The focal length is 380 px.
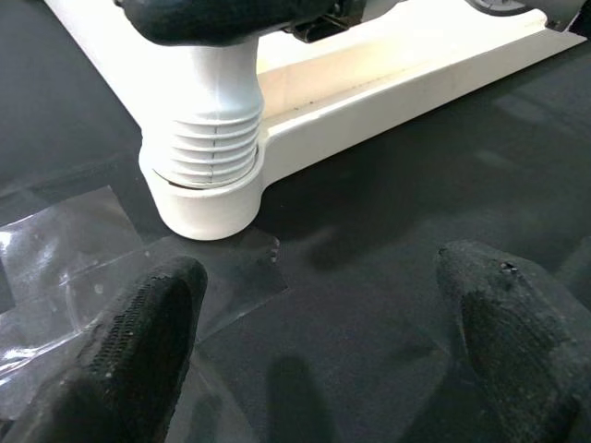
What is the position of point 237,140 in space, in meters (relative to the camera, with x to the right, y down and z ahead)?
(-0.022, -0.031, 0.136)

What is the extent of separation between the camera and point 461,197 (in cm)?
21.3

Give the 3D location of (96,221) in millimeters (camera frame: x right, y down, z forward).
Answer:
(-94, -2, 173)

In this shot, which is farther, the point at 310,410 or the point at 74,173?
the point at 74,173

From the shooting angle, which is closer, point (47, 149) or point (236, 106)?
point (236, 106)

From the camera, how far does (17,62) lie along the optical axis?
0.239 metres

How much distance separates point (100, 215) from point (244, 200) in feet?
0.237

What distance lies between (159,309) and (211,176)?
0.078m

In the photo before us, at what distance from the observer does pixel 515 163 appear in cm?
23.9

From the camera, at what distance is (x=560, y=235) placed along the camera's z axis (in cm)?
20.5

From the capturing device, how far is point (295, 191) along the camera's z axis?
19.7cm

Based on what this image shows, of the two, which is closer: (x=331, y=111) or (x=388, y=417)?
(x=388, y=417)

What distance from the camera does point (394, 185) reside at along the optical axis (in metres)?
0.210

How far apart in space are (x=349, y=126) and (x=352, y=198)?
41mm

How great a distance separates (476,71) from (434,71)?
0.056 m

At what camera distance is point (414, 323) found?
0.162 meters

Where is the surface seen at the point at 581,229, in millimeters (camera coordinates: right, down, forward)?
(164, 1, 210)

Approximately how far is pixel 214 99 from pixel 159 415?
9.4 cm

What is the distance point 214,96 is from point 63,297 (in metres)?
0.103

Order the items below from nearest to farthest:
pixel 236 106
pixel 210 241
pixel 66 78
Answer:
pixel 236 106 → pixel 210 241 → pixel 66 78

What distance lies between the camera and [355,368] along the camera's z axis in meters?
0.147

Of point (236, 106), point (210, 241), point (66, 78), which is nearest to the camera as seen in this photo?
point (236, 106)

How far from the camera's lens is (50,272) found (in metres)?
0.155
